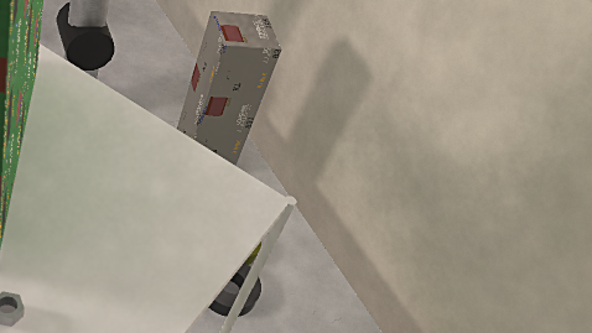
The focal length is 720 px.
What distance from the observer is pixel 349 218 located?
1.030m

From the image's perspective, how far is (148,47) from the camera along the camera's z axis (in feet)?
3.609

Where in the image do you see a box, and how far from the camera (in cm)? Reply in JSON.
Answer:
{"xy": [229, 82], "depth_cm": 84.5}

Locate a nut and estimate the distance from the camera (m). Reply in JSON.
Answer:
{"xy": [10, 301], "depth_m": 0.380}

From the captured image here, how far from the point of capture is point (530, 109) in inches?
30.39

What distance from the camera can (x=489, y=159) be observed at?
0.822 metres

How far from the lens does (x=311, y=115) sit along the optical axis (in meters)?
1.062

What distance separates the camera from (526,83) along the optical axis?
77.1 cm
